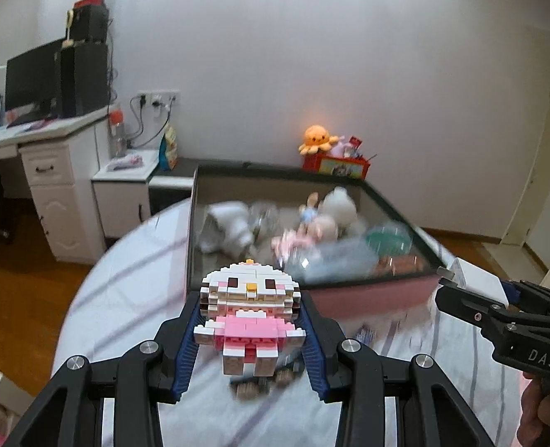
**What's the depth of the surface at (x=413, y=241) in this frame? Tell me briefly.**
11.9 inches from the camera.

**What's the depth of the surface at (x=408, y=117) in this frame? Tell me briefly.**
54.9 inches from the camera.

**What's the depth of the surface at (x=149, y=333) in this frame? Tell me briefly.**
7.1 inches from the camera.

